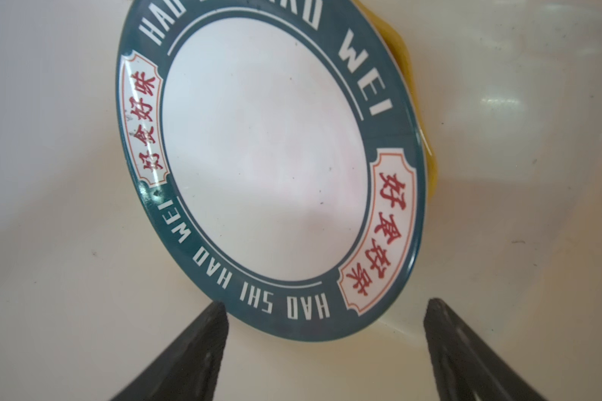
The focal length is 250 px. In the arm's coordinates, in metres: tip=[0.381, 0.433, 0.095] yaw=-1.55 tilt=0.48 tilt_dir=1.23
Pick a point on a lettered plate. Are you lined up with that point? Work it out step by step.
Lettered plate: pixel (272, 140)
Spot straight below the gripper: (351, 261)
Gap right in the image ~ -0.048 m
Gap up in the image ~ 0.050 m
Image right, in the arm's axes = (cos(yaw), sin(yaw)) = (cos(-1.55), sin(-1.55)) = (0.021, -1.000)
Image up, in the arm's axes = (-sin(yaw), cos(yaw)) = (1.000, 0.021)
Move = gap right * image right + gap up * image up = -0.048 * (0.021, -1.000) + 0.050 * (1.000, 0.021) = (0.049, 0.049) m
Goal = tip + move = (0.381, 0.433) + (0.049, 0.049) = (0.430, 0.482) m
Length of the move = sqrt(0.049**2 + 0.049**2) = 0.069 m
Lined up (within 0.02 m)? 0.069 >= 0.02, so no
